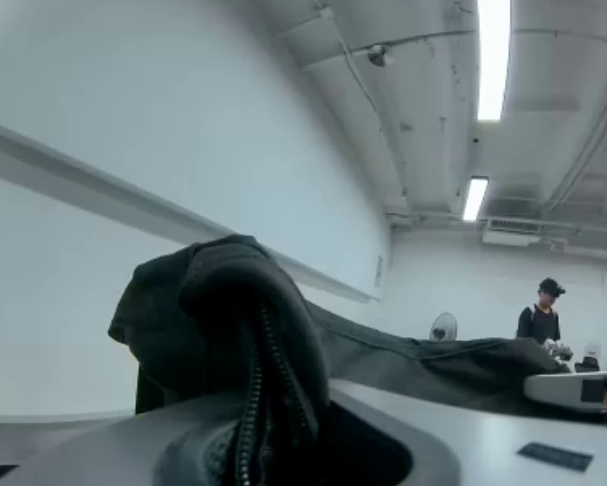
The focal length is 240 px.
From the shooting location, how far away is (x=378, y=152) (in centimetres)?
277.8

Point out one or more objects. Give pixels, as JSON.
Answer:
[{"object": "person", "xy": [546, 309]}]

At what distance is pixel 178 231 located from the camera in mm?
1175

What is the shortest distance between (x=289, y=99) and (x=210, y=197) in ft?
3.53

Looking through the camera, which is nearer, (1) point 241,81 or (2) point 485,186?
(1) point 241,81

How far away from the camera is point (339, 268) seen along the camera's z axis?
2.63 m

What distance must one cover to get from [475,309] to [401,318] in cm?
132.1

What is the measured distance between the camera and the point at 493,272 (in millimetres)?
3697

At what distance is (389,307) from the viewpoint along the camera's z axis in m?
4.28

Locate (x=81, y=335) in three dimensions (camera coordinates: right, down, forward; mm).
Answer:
(-919, 370, 746)

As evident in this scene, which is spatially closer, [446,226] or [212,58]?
[212,58]

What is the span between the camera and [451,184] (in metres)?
3.22

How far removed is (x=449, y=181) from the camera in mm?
3159

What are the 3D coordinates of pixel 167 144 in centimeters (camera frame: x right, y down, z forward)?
(-60.3, -45.0, 96.8)

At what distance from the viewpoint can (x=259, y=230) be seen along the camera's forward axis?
4.978 ft

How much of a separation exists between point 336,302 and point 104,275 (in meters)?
2.53

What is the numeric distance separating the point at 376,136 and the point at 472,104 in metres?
1.02

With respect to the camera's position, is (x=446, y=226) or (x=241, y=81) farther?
(x=446, y=226)
